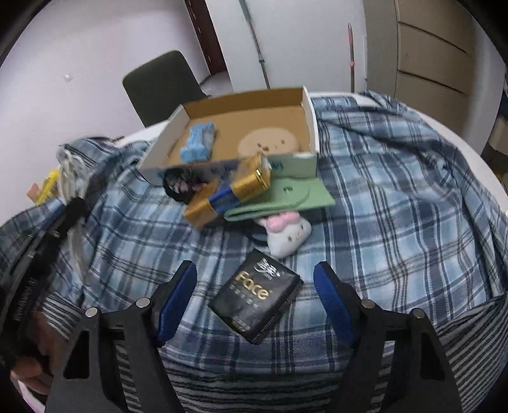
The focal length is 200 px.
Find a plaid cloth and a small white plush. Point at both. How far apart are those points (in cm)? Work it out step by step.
Plaid cloth: pixel (411, 230), depth ≈ 14.9 cm
Small white plush: pixel (288, 230), depth ≈ 15.8 cm
Offset across the image ≈ 13.3 cm
Depth offset = 15.8 - 14.9 = 0.9 cm
Distance = √(offset across the image² + depth offset²) = √(13.3² + 0.9²) = 13.3 cm
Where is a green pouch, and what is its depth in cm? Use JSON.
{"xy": [288, 194], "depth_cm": 17.7}
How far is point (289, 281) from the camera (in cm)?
13.7
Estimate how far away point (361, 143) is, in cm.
23.5
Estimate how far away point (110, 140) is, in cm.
44.8
